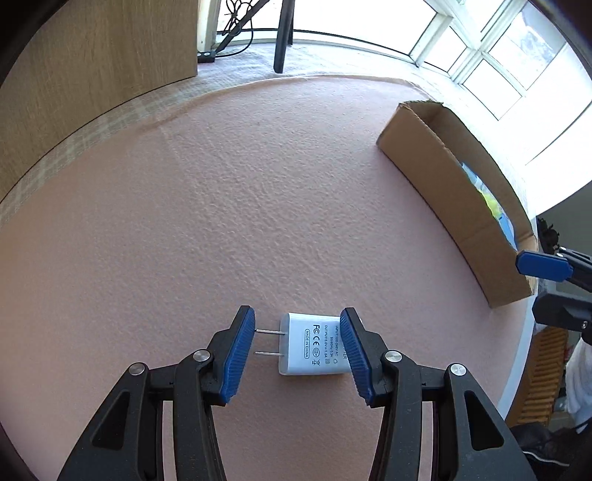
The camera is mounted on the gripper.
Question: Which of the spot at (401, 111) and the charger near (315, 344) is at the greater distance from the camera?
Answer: The spot at (401, 111)

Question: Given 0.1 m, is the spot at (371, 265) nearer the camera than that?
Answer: No

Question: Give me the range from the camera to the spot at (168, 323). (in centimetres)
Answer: 11.9 cm

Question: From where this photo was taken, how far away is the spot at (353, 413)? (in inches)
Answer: 5.0 in

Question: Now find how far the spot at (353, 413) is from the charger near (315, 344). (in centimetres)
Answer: 6.7 cm

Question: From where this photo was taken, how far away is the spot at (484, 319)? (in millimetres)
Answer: 191 mm

